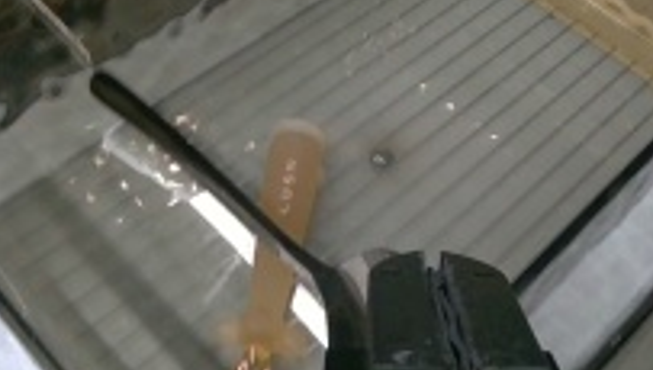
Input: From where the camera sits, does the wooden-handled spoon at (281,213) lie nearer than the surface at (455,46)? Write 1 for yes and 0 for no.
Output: 1
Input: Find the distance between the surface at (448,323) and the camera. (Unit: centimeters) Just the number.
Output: 8.6
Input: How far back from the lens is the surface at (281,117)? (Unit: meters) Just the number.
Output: 0.265
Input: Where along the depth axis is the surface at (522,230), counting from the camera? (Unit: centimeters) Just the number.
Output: 24.3
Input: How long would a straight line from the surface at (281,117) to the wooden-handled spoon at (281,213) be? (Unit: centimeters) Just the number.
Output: 5.3
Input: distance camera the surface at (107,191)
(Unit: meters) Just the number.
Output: 0.244
